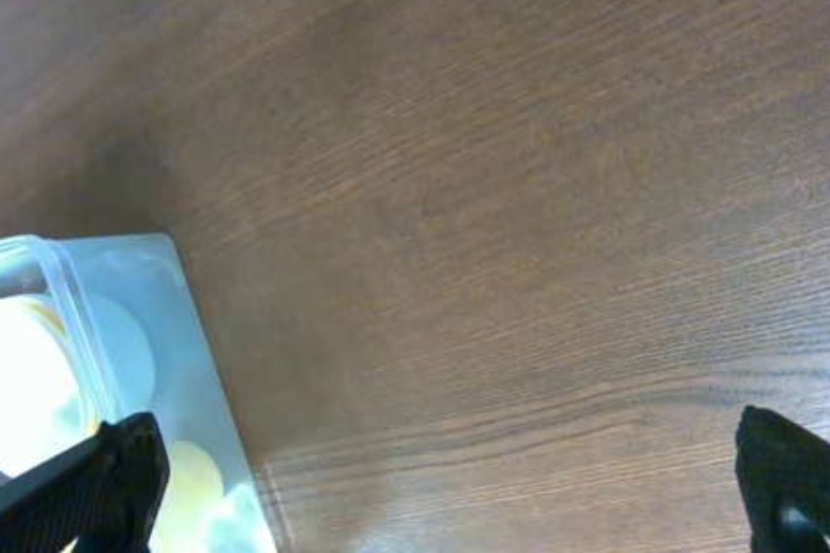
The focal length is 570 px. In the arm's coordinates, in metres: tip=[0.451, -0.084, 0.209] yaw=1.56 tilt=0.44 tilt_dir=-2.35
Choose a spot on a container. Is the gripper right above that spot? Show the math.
Container: at (105, 280)
Going straight down, the gripper lands at: (571, 253)
Gap right in the image: about -0.256 m
Gap up in the image: about -0.022 m
Image right, in the arm's axes = (cos(yaw), sin(yaw)) = (cos(1.56), sin(1.56)) = (0.011, 1.000)
Image up, in the arm's axes = (-sin(yaw), cos(yaw)) = (-1.000, 0.011)
Move = gap right * image right + gap up * image up = -0.256 * (0.011, 1.000) + (-0.022) * (-1.000, 0.011) = (0.019, -0.256) m
Target = tip + move = (0.451, -0.084) + (0.019, -0.256) = (0.470, -0.340) m
Distance to move = sqrt(0.019^2 + (-0.256)^2) = 0.257 m
Lined up (within 0.02 m)? 0.257 >= 0.02, so no
